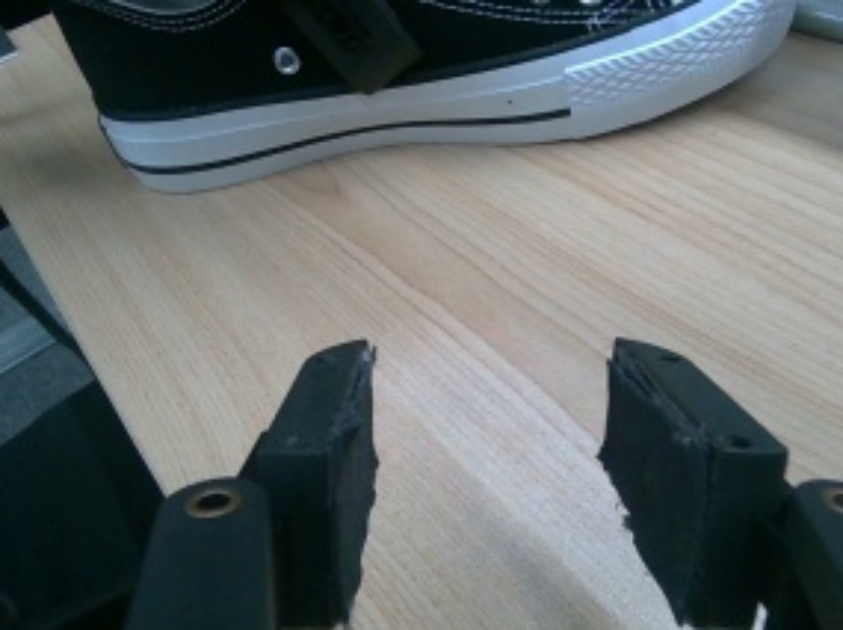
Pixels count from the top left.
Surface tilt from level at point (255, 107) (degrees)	61 deg
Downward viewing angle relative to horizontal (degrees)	48 deg
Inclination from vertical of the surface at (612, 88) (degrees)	9 deg
